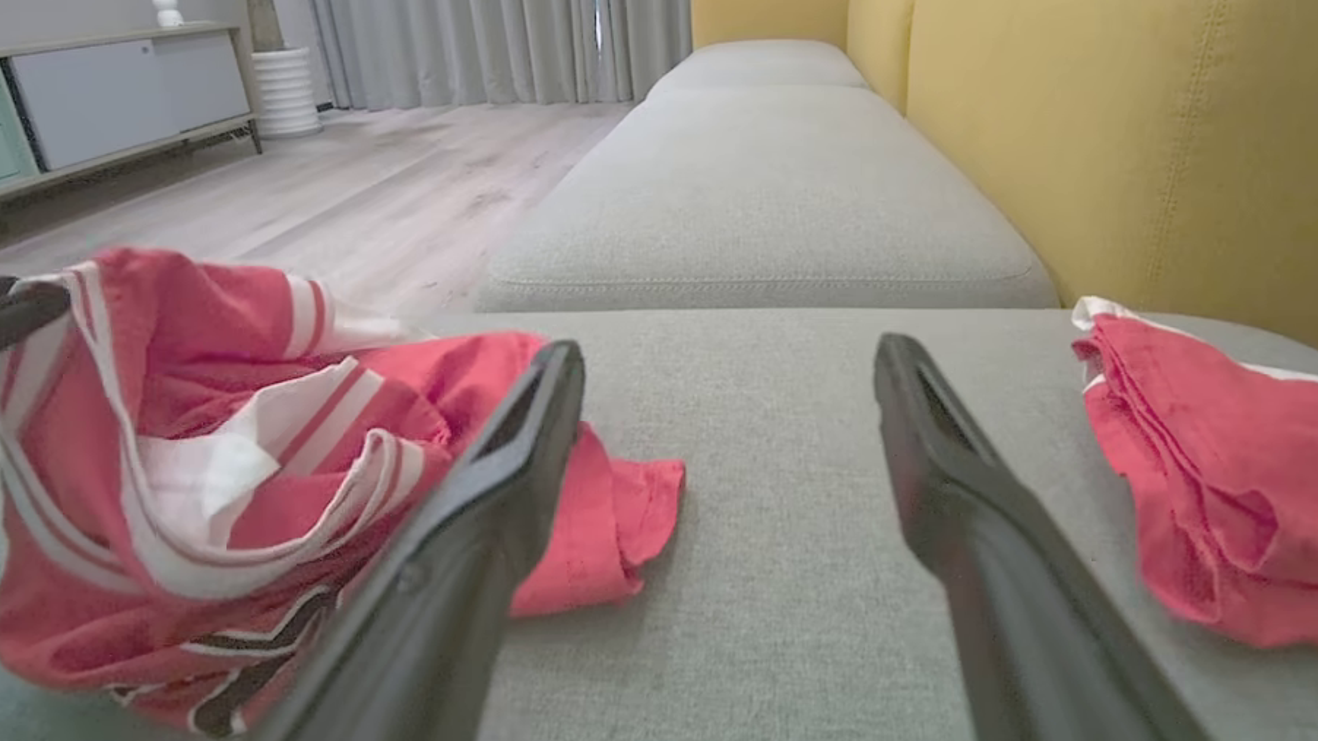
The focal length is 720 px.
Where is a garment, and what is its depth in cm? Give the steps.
Pixel: (233, 430)
Edge pixels: (176, 723), (289, 276)
Apparent span = √((289 − 176)² + (723 − 276)²) = 461 px
Real span ≈ 15.0 cm
Depth = focal length × real span / apparent span = 720 × 15.0 / 461 = 23.4 cm
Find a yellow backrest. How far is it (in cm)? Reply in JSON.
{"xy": [1247, 43], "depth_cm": 50.8}
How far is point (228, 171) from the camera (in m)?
2.593
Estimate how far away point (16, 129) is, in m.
1.895
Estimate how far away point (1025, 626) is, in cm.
6.3
